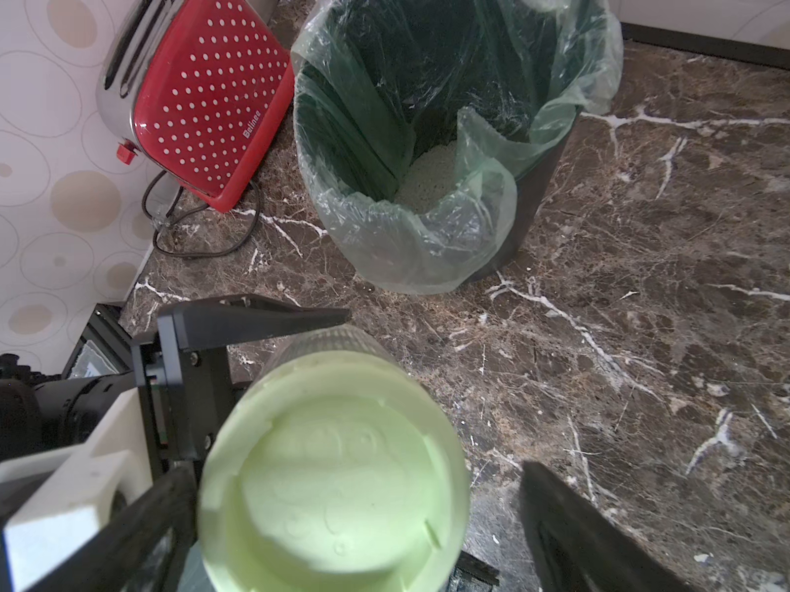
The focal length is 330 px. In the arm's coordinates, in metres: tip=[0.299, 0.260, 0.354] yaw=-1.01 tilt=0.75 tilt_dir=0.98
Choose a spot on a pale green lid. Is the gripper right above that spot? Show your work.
Pale green lid: at (334, 504)
Spot straight below the gripper: (358, 482)
Gap right in the image ≈ -0.007 m
Gap up in the image ≈ -0.005 m
Image right, in the arm's axes = (cos(yaw), sin(yaw)) = (cos(-1.01), sin(-1.01)) = (0.532, -0.847)
Image up, in the arm's axes = (-sin(yaw), cos(yaw)) = (0.847, 0.532)
Move = gap right × image right + gap up × image up = -0.007 × (0.532, -0.847) + (-0.005) × (0.847, 0.532) = (-0.008, 0.003) m
New position = tip + move = (0.299, 0.260) + (-0.008, 0.003) = (0.291, 0.263) m
Distance to move = √((-0.008)² + 0.003²) = 0.009 m
Lined up (within 0.02 m)? 0.009 < 0.02, so yes
